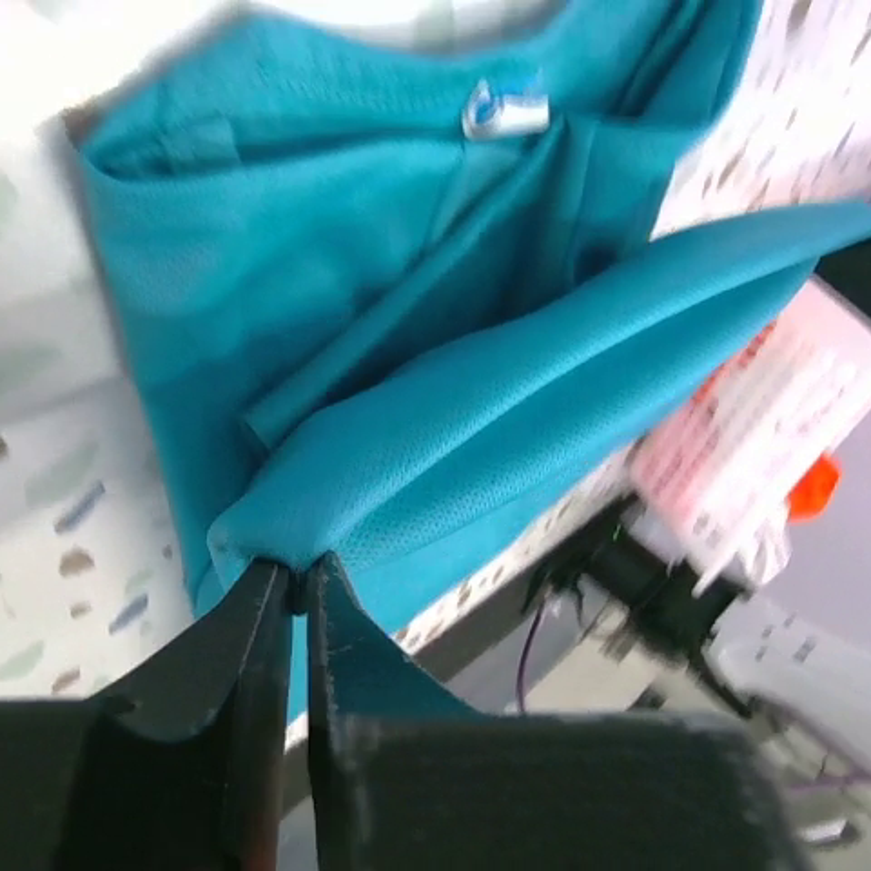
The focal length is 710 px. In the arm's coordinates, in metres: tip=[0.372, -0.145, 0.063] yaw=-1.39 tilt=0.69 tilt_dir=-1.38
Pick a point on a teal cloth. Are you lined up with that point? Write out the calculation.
Teal cloth: at (352, 436)
Going straight down, the gripper lands at: (188, 439)
Gap right in the picture ≈ 0.018 m
Gap up in the picture ≈ 0.021 m
Picture right, in the arm's axes = (cos(yaw), sin(yaw)) = (cos(-1.39), sin(-1.39)) = (0.180, -0.984)
Picture up, in the arm's axes = (-sin(yaw), cos(yaw)) = (0.984, 0.180)
Move = gap right × picture right + gap up × picture up = 0.018 × (0.180, -0.984) + 0.021 × (0.984, 0.180) = (0.024, -0.014) m
Goal = tip + move = (0.372, -0.145) + (0.024, -0.014) = (0.396, -0.159) m
Length of the move = √(0.024² + (-0.014)²) = 0.028 m
Lined up (within 0.02 m)? 0.028 ≥ 0.02, so no
